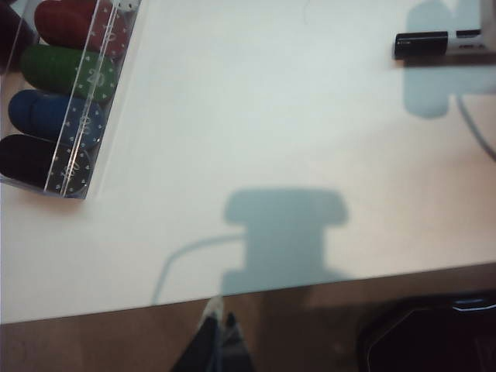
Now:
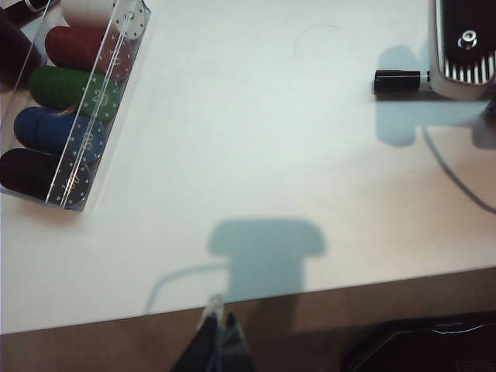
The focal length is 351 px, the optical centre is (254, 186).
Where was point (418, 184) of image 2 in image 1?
[451, 161]
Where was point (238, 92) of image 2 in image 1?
[244, 64]
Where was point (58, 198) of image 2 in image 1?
[58, 187]
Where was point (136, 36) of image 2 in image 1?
[131, 8]
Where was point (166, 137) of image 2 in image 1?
[168, 118]
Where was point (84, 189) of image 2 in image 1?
[85, 176]
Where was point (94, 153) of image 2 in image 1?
[93, 137]
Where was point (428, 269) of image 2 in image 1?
[462, 257]
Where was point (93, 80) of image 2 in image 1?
[86, 58]
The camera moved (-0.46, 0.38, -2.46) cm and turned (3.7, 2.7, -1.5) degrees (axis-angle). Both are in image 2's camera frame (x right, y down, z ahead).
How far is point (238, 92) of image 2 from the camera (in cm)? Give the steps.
Match in image 1: (244, 64)
Lens distortion: small
Without the rotation = (244, 64) rotated by (-3.7, -2.7, 1.5) degrees = (231, 88)
Parallax in x = 231 - 238 = -7 px, too small to triangulate
Estimated depth ~ 30.3 cm
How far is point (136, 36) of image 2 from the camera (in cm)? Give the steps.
Match in image 1: (131, 8)
Lens distortion: small
Without the rotation = (131, 8) rotated by (-3.7, -2.7, 1.5) degrees = (121, 30)
Parallax in x = 121 - 136 = -15 px
Pixels from centre = 121 - 254 = -133 px
Depth = (focal length * move right - pixels from centre * move ahead) / parallax = (351 * (-0.46) - (-133) * (-2.46)) / (-15) = (-161.46 - 327.18) / (-15) = -488.64 / (-15) = 32.6 cm
